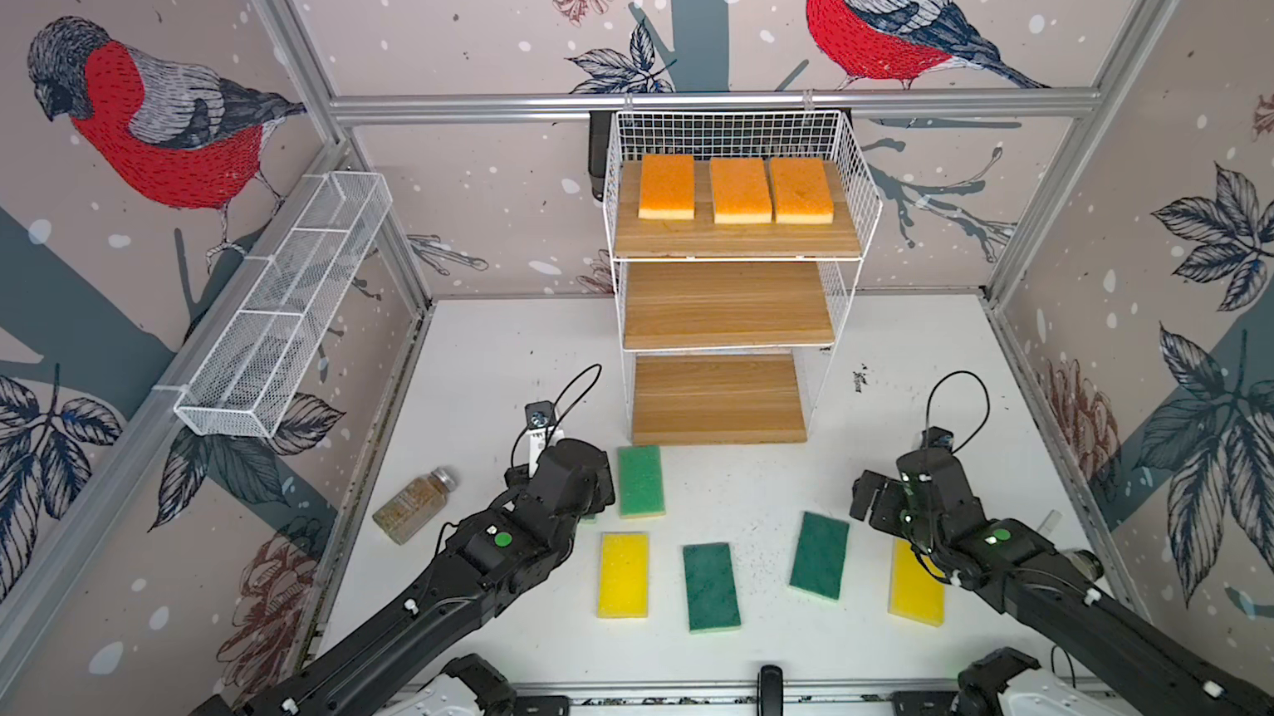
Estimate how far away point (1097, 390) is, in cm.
97.2
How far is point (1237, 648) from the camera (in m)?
0.734
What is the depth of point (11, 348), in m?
0.526
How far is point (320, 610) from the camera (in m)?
0.892
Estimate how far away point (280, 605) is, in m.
0.848
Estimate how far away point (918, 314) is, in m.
1.202
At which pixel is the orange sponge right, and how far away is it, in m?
(801, 193), 0.747 m
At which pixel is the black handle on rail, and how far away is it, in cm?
(769, 683), 75.0 cm
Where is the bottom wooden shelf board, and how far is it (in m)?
(678, 400), 1.060 m
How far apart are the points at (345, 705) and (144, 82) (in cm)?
67.5
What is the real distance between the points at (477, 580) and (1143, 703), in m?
0.543
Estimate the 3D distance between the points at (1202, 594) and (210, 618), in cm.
124.3
